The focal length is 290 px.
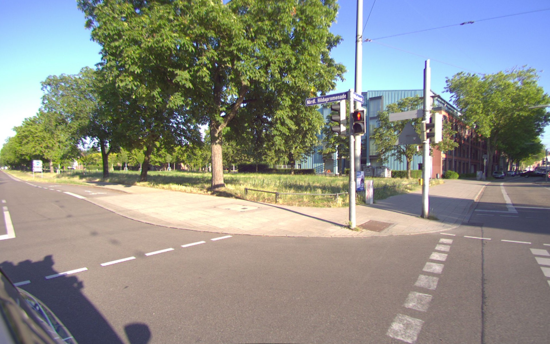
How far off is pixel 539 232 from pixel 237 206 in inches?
319

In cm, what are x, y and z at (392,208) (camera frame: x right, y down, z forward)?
(432, 130, 1015)

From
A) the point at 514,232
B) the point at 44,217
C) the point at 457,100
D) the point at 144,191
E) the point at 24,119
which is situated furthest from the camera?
the point at 24,119

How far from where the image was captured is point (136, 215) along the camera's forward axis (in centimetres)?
838

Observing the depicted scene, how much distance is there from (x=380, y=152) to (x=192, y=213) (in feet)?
92.5

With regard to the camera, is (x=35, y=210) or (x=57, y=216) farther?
(x=35, y=210)

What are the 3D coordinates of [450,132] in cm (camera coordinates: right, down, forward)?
(1833, -387, 2912)

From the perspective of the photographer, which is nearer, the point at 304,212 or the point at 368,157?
the point at 304,212

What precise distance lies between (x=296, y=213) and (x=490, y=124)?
4793 centimetres

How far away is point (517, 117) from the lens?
42542 mm

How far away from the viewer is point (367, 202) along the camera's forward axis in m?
11.4

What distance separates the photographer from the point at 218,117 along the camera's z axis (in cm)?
1405

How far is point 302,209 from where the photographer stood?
9260 mm

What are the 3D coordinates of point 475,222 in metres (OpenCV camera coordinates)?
(6.06, 1.47, 8.46)

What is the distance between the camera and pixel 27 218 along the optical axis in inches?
326

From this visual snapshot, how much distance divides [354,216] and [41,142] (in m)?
66.0

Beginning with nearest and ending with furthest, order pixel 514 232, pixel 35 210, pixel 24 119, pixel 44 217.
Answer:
pixel 514 232 → pixel 44 217 → pixel 35 210 → pixel 24 119

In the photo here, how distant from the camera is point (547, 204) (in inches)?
493

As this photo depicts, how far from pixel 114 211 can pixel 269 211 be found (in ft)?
16.6

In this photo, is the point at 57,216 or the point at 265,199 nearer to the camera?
the point at 57,216

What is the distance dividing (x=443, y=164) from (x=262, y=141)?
126ft

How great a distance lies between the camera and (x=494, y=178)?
1837 inches

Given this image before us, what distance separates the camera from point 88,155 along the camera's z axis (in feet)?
118
